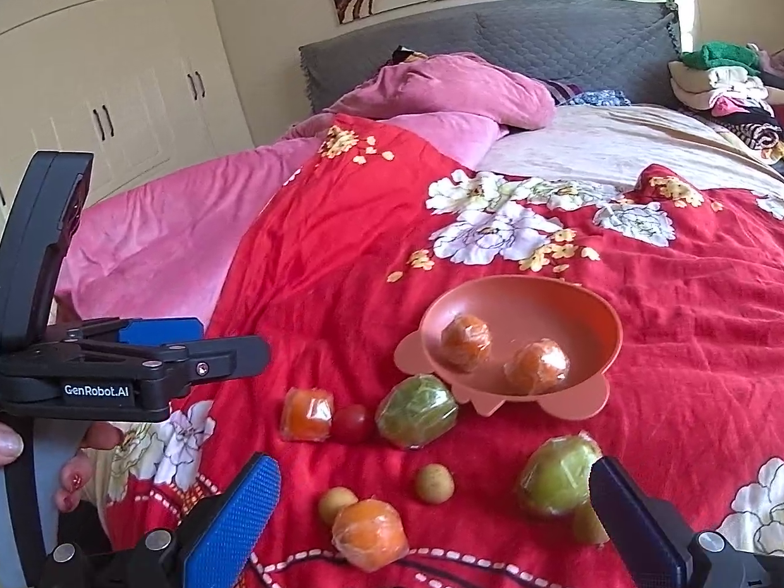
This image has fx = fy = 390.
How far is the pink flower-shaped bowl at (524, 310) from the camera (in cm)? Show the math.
Real span: about 16.5 cm
Edges: (402, 341), (619, 350)
Span in pixels = sqrt((619 - 402)^2 + (350 - 341)^2) = 217 px
Distance from the camera = focal length * real span / span in pixels = 390 * 16.5 / 217 = 29.7 cm
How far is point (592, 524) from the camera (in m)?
0.170
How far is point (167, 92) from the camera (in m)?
1.618
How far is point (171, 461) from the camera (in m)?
0.270
